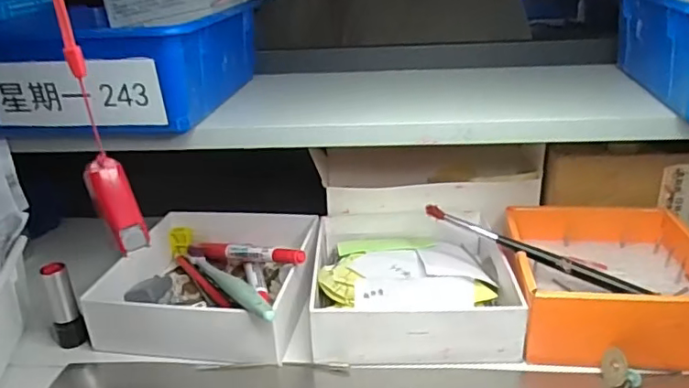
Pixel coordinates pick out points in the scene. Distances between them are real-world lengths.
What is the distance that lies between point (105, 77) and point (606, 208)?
0.36 m

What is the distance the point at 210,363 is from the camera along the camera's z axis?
0.36 meters

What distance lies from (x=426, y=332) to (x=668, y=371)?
0.469 feet

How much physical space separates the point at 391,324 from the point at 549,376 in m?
0.10

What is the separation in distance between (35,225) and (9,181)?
0.17 meters

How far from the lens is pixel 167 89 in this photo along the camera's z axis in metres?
0.33

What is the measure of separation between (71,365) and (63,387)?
0.02 m

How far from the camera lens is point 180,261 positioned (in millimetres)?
457

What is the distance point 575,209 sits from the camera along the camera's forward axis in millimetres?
430

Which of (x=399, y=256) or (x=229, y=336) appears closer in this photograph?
(x=229, y=336)

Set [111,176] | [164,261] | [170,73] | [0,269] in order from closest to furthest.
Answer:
[111,176] → [170,73] → [0,269] → [164,261]

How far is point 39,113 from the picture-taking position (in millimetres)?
345

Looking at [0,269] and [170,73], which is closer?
[170,73]

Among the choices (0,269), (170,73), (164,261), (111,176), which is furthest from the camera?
(164,261)

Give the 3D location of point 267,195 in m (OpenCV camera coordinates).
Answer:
(-0.114, 0.002, 0.825)

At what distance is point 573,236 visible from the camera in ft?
1.40

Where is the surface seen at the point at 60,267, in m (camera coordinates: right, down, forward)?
(-0.187, 0.049, 0.369)

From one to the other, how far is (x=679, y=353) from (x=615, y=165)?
0.14m

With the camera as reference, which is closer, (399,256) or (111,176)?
(111,176)

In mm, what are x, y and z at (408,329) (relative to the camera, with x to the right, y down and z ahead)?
(38, 82, 335)

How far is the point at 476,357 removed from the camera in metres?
0.34

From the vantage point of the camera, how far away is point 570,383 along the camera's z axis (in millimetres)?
334

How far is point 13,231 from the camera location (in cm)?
37.9
